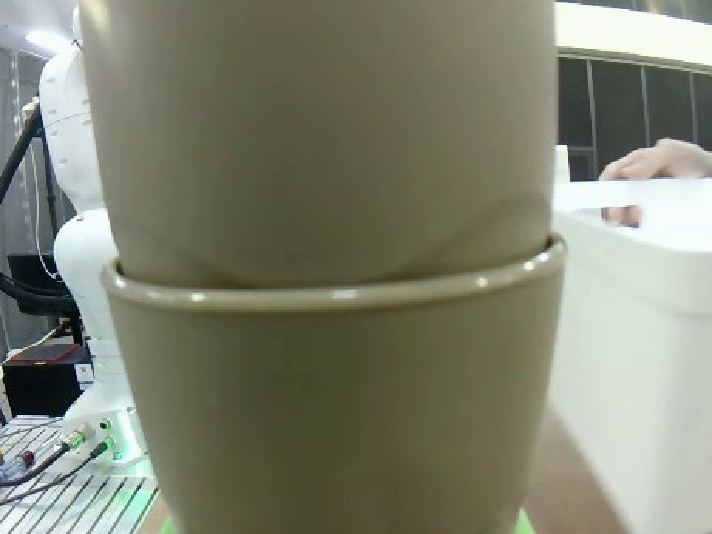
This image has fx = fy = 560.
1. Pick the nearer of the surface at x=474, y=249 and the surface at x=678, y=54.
The surface at x=474, y=249
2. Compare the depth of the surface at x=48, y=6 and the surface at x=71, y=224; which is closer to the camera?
The surface at x=71, y=224
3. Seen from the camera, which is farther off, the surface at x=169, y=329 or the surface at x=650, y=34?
The surface at x=650, y=34
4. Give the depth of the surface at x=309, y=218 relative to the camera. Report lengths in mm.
~61 millimetres
